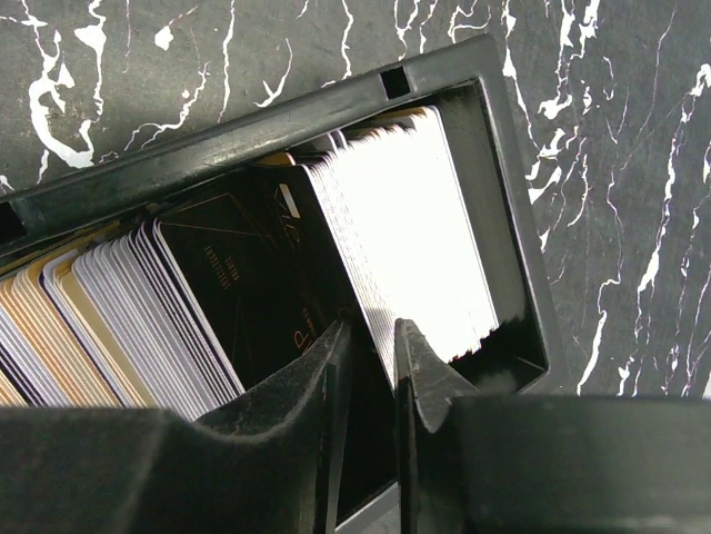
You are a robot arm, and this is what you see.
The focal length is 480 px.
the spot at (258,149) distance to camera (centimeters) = 11.4
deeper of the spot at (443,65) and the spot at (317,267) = spot at (317,267)
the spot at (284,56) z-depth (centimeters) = 18.5
